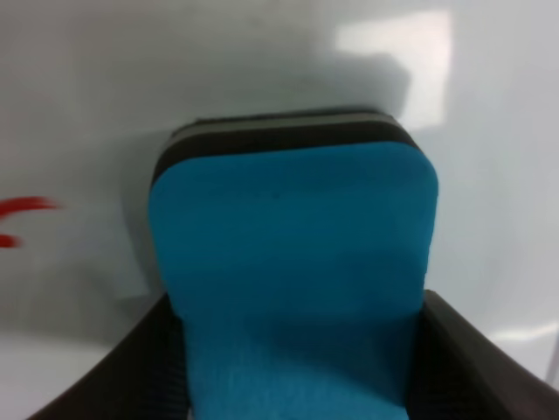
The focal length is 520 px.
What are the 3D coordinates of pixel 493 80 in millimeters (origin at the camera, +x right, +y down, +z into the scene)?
(51, -31, 124)

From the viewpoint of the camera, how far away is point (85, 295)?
13.9cm

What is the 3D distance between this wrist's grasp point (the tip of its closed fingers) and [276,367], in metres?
0.01

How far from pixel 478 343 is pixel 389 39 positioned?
6.8 cm

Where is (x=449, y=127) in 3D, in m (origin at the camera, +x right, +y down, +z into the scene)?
(0.042, -0.021, 0.129)

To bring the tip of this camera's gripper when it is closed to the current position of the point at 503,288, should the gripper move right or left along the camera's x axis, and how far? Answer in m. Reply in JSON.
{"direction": "right", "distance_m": 0.062}

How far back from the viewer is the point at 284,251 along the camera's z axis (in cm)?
11.2

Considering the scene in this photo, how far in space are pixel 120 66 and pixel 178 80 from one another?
1.2cm

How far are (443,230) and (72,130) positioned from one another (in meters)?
0.10

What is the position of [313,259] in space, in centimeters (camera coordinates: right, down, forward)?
(0.8, 1.0, 11.3)

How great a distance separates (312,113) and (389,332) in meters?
0.05

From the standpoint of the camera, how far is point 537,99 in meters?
0.13

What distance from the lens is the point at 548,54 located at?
12.3cm

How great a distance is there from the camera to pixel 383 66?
11.8cm

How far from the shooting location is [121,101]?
114 mm

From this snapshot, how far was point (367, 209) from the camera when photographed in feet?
0.35

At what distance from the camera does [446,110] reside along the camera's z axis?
4.98 inches

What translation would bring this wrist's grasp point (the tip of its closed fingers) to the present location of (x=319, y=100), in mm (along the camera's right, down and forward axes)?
(5, -56, 1)

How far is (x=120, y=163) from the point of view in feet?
0.40

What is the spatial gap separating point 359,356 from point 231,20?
3.18 inches

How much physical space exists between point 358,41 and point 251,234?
0.05 metres
